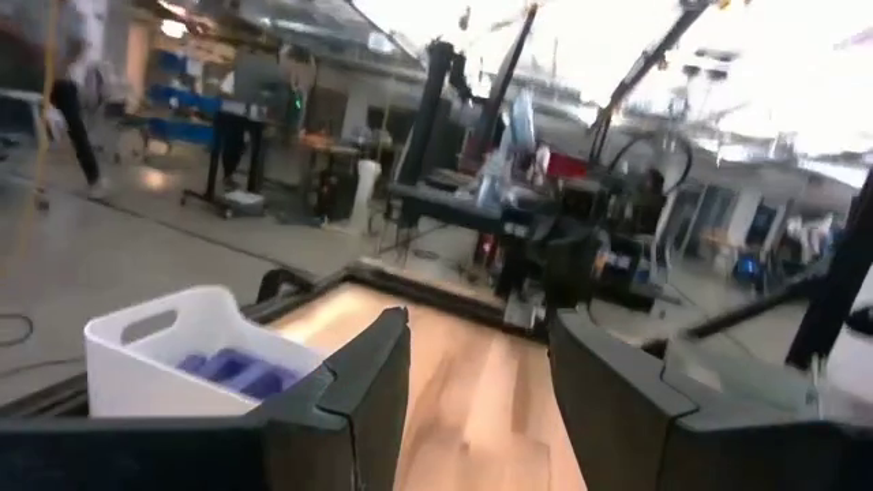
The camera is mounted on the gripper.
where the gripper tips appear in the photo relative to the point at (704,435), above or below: Above
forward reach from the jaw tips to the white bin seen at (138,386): 5.8 in
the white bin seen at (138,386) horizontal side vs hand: Left
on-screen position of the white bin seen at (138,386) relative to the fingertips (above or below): Below
